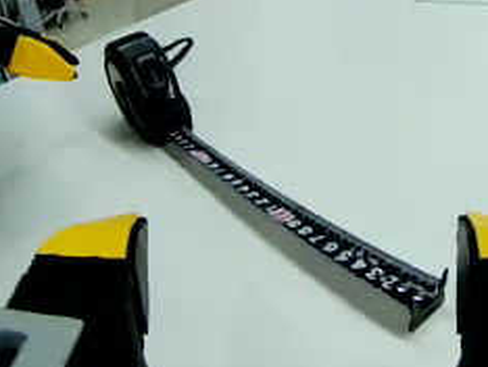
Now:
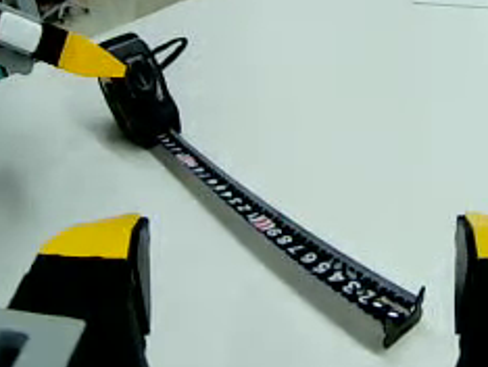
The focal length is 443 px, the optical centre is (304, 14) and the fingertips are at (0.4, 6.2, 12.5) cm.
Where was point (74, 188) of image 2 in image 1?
[84, 187]
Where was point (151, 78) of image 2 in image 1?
[163, 75]
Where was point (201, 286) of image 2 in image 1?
[211, 281]
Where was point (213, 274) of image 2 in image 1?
[226, 267]
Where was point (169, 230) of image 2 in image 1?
[186, 225]
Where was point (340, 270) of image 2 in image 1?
[363, 257]
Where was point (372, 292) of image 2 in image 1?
[395, 278]
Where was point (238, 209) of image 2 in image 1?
[256, 202]
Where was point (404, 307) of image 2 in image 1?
[428, 291]
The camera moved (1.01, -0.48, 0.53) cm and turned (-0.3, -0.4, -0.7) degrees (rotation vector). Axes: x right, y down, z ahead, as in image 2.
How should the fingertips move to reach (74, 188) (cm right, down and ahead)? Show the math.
In image 1: (84, 187)
Lens distortion: too large to triangulate
Estimated depth: about 28.9 cm
Right of the camera: about -17.8 cm
Down from the camera: about 13.5 cm
Offset = (right, down, depth) - fingertips = (-17.8, 13.5, 28.9) - (0.4, 6.2, 12.5) = (-18.2, 7.3, 16.4) cm
Between the fingers? no
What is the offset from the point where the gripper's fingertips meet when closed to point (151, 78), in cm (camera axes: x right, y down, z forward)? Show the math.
In image 1: (163, 75)
Lens distortion: too large to triangulate
Estimated depth: about 33.6 cm
Right of the camera: about -12.2 cm
Down from the camera: about 5.1 cm
Offset = (right, down, depth) - fingertips = (-12.2, 5.1, 33.6) - (0.4, 6.2, 12.5) = (-12.6, -1.1, 21.1) cm
Between the fingers? no
